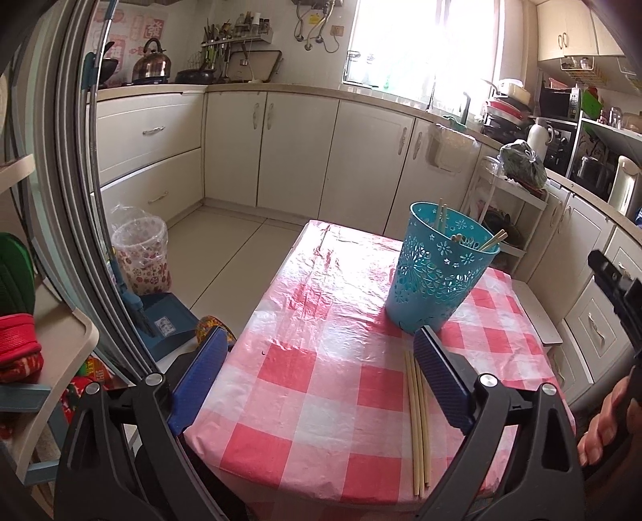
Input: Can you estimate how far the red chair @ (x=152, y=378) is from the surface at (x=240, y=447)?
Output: No red chair in view, so I can't say.
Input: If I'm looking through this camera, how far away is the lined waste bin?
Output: About 65.8 cm.
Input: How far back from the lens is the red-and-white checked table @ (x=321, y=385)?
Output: About 24.2 cm.
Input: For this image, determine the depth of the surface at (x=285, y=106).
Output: About 103.2 cm.
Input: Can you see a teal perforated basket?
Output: Yes.
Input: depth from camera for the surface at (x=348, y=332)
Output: About 31.3 cm.
